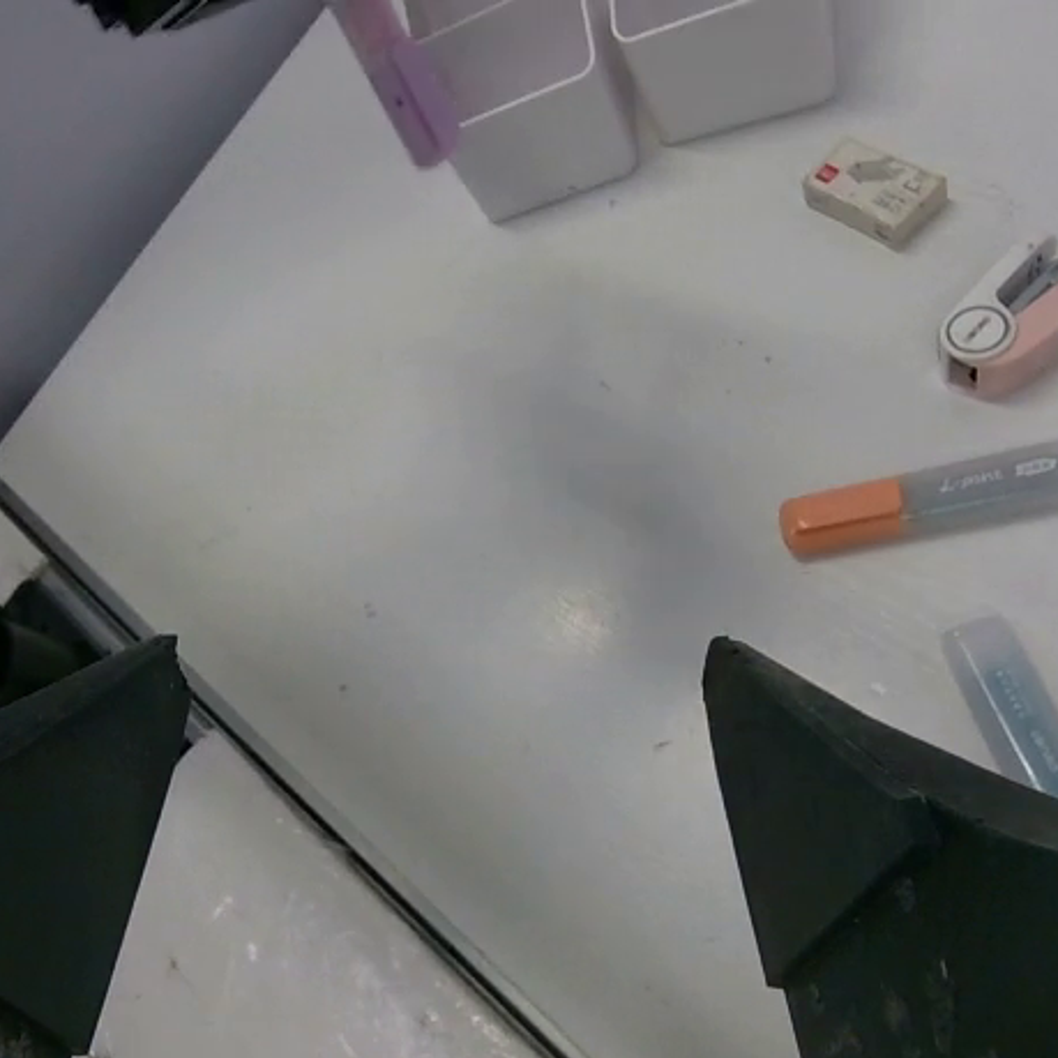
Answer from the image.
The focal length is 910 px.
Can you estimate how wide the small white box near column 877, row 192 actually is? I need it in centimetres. That'd be about 3.5 centimetres.
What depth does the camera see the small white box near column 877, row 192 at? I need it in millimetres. Looks like 394 millimetres.
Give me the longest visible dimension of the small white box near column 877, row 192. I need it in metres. 0.056 metres or so.
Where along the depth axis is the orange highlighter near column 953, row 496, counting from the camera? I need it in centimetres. I'd say 33.3 centimetres.
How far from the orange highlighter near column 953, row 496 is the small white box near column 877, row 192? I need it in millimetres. Roughly 150 millimetres.
